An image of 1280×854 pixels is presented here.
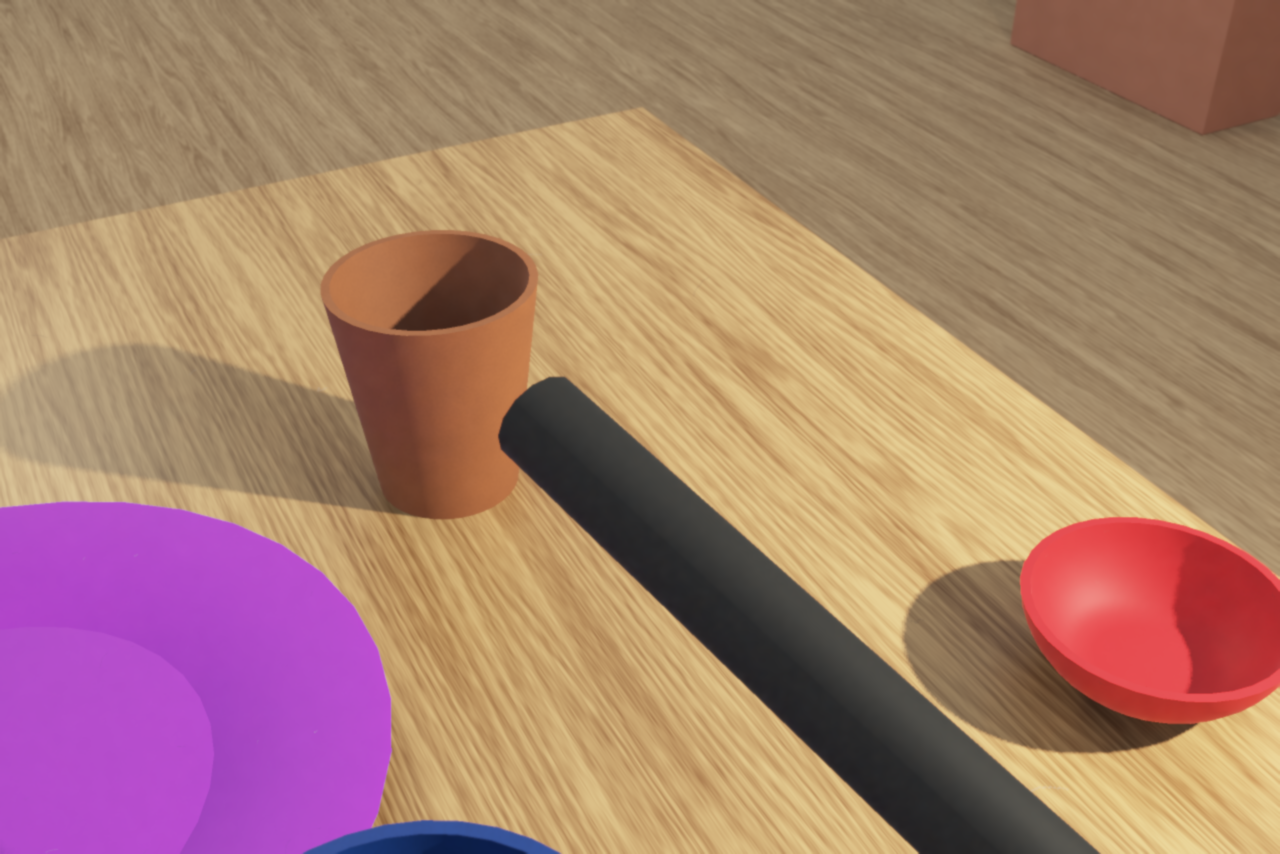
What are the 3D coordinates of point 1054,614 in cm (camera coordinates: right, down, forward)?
(13.0, 5.9, 44.3)

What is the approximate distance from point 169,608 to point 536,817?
143mm

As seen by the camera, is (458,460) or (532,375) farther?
(532,375)

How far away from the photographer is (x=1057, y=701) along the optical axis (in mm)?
426

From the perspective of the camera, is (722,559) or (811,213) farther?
(811,213)

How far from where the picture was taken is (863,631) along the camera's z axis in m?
0.451

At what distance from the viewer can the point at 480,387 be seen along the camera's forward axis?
46.3cm

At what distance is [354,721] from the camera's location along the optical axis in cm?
40.2

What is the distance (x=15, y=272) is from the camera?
2.125 feet

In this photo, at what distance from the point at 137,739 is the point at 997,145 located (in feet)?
7.185

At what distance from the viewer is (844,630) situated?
0.267 meters

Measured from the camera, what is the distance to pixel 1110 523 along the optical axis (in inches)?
17.78

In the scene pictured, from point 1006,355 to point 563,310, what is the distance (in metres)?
1.326

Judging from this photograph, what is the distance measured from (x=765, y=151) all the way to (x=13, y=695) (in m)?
2.059

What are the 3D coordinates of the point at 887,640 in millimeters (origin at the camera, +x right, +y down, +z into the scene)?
(79, 68, 448)

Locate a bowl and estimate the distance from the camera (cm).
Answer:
(1155,618), 45.0 cm

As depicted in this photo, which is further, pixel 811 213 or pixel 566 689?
pixel 811 213

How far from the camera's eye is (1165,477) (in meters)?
1.623
